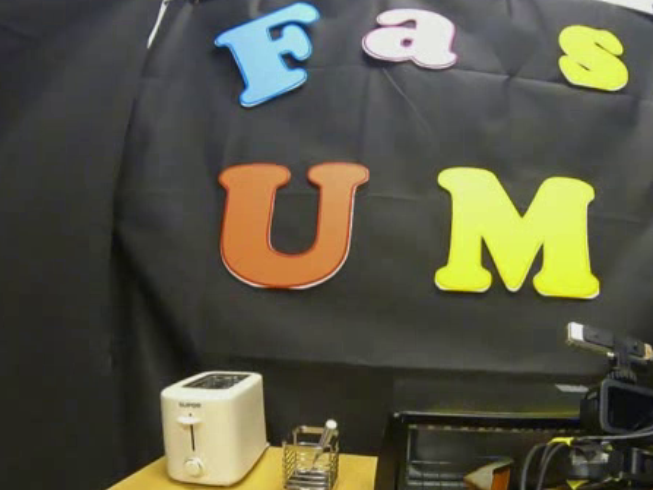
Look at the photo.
Question: Tell me how far into the scene the surface at (x=389, y=325) sits, measured from the camera. Give it in meters. A rough figure will do.
Answer: 0.85 meters, roughly.

Question: From the camera, how far is the surface at (x=215, y=284) in meters? A rough figure will do.
Answer: The depth is 0.93 meters.

Question: Can you tell how far the surface at (x=145, y=401) is from the camera in meters? A rough figure will do.
Answer: Its depth is about 0.91 meters.

Question: Estimate the distance between the camera and the surface at (x=247, y=454). Give it in meters. A rough figure will do.
Answer: That's 0.62 meters.

Question: what is distance between the surface at (x=453, y=198) and the surface at (x=28, y=182)
Give it in meters. A rough figure will do.
Answer: About 0.82 meters.

Question: Length of the straight line joining the surface at (x=145, y=401) and the surface at (x=146, y=68) in meters? A rough figure will do.
Answer: Around 0.90 meters.

